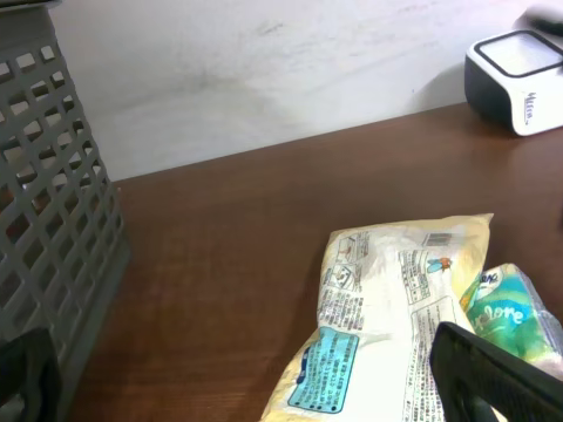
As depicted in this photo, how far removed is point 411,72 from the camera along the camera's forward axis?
0.575 m

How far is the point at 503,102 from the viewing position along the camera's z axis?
0.464 m

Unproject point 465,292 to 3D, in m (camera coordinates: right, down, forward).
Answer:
(0.118, 0.053, 0.258)

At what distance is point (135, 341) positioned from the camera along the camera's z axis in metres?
0.337

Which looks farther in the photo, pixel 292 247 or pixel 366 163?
pixel 366 163

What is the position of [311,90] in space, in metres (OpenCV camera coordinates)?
(0.044, -0.184, 0.591)

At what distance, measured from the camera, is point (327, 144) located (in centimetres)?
58.6

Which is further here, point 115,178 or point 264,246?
point 115,178

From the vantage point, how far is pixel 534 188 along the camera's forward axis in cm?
39.0

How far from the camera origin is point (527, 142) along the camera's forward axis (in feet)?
1.508

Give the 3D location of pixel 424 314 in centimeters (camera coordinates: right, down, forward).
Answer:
(9.0, 6.6, 25.2)

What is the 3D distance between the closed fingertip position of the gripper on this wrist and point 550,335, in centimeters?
20.5

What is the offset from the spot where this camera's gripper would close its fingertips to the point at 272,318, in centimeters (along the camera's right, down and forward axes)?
(0.2, 5.8, 23.1)

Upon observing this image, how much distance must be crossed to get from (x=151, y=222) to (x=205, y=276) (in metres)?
0.169

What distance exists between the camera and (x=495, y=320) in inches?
9.40

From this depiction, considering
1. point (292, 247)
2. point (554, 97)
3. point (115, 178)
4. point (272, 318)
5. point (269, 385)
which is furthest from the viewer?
point (115, 178)

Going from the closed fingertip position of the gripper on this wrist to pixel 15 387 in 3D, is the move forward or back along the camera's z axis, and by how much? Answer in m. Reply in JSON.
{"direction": "back", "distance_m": 0.020}

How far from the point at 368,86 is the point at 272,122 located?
156 mm

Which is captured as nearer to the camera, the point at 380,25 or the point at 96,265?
the point at 96,265

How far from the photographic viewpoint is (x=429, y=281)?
0.881 ft

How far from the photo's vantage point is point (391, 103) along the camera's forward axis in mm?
600

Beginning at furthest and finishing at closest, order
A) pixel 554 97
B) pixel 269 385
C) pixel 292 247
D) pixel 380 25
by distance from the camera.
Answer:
pixel 380 25, pixel 554 97, pixel 292 247, pixel 269 385

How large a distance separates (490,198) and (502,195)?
1.2 centimetres

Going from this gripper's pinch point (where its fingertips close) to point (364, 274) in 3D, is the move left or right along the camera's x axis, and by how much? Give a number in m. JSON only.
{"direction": "right", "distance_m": 0.072}

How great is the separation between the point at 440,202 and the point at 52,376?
0.389 meters

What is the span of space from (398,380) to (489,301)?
80 millimetres

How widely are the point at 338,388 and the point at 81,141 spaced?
1.038ft
